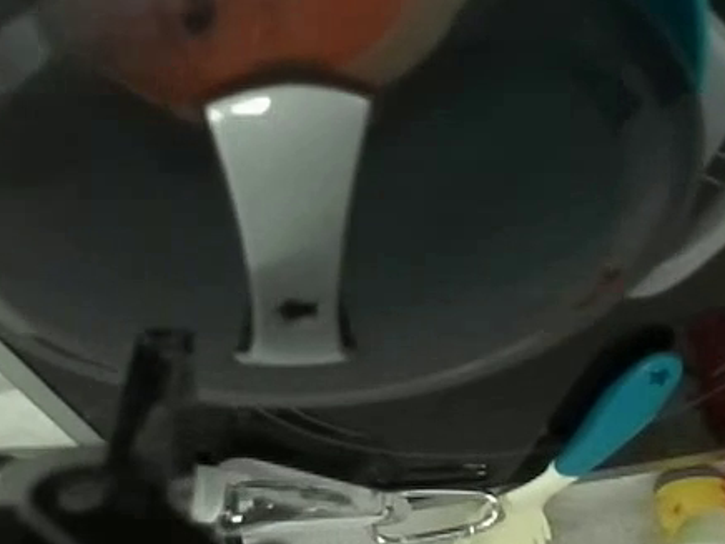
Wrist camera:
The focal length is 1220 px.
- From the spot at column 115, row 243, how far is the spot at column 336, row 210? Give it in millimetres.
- about 30mm
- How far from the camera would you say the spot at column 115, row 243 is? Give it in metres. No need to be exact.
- about 0.16m
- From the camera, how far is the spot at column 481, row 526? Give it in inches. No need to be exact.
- about 19in
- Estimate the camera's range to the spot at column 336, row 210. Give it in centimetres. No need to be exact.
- about 15cm
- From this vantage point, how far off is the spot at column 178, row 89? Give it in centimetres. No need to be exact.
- about 14cm
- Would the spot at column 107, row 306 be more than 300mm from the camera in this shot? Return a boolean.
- false
